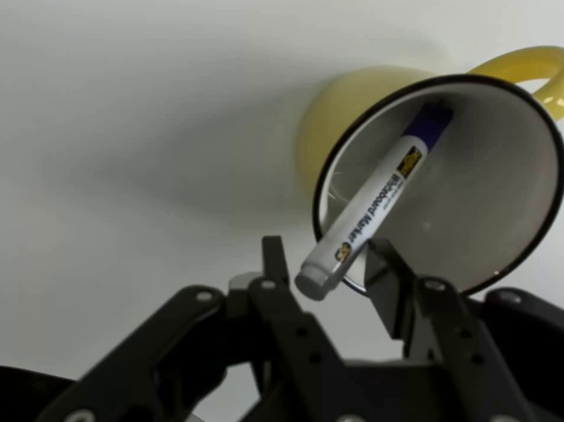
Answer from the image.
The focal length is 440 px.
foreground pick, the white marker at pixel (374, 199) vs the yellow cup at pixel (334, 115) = the white marker
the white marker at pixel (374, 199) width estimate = 1.4cm
